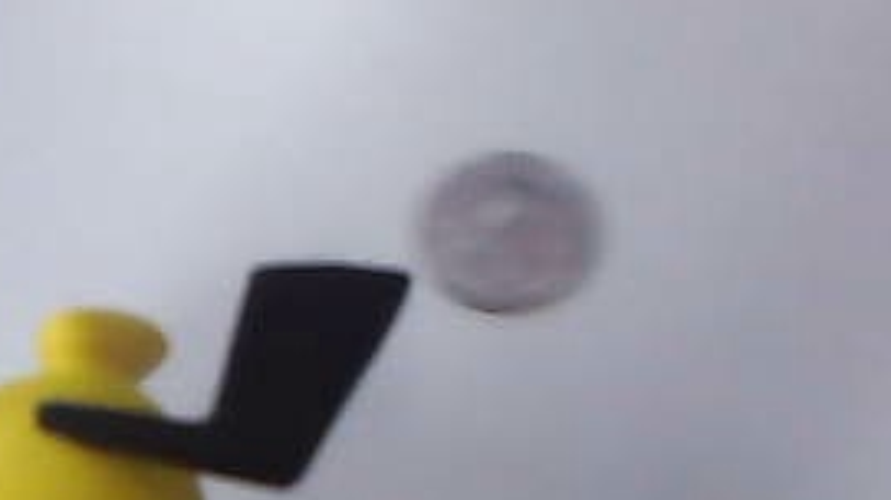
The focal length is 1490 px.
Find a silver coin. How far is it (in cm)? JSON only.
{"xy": [504, 222], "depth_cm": 16.3}
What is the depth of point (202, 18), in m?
0.18
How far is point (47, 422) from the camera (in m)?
0.09
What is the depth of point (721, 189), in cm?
15.9
